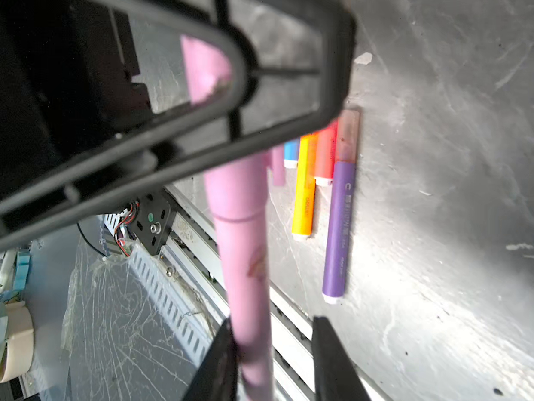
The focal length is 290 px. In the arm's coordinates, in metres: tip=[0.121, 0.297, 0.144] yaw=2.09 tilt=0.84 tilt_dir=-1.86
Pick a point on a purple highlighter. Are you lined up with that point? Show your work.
Purple highlighter: pixel (336, 227)
Spot straight below the gripper: (268, 331)
Offset right in the image ≈ -0.031 m (measured parallel to the ground, though from here the point appears right of the landing spot)
Offset up in the image ≈ 0.020 m
Image right, in the arm's axes = (cos(yaw), sin(yaw)) = (cos(2.09), sin(2.09)) = (-0.496, 0.868)
Image up, in the arm's axes = (-sin(yaw), cos(yaw)) = (-0.868, -0.496)
Move = offset right × image right + offset up × image up = -0.031 × (-0.496, 0.868) + 0.020 × (-0.868, -0.496) = (-0.002, -0.037) m
Goal = tip + move = (0.121, 0.297) + (-0.002, -0.037) = (0.119, 0.260) m
Distance to move = √((-0.002)² + (-0.037)²) = 0.037 m
Lined up (within 0.02 m)? 0.037 ≥ 0.02, so no
